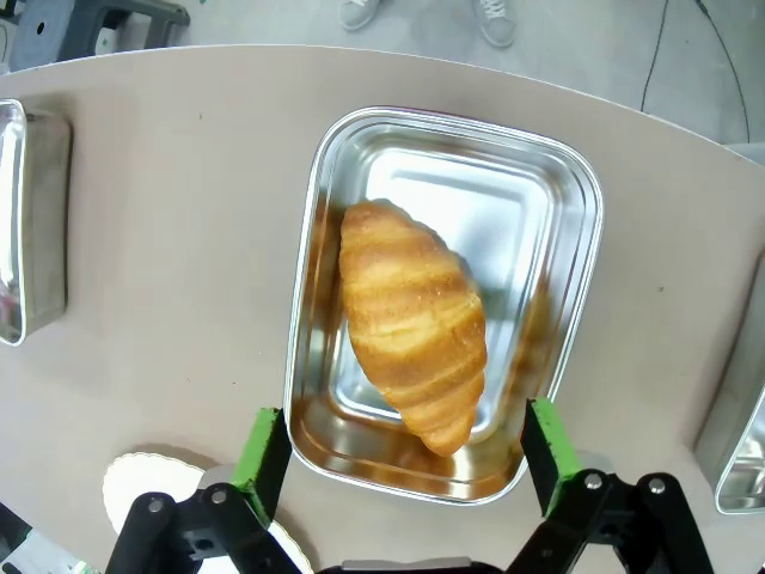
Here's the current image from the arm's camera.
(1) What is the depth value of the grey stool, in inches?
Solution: 25.6 in.
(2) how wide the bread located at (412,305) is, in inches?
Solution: 2.6 in.
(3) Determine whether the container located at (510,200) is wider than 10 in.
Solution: No.
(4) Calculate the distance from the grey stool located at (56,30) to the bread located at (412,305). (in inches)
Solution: 43.2 in.
